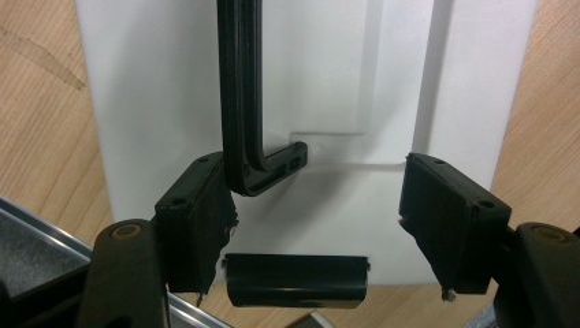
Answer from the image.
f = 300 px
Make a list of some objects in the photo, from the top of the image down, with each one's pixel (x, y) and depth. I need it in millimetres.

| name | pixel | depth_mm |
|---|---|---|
| white plastic panel | [368, 84] | 124 |
| black plastic bracket | [249, 172] | 100 |
| black plastic bracket | [252, 279] | 143 |

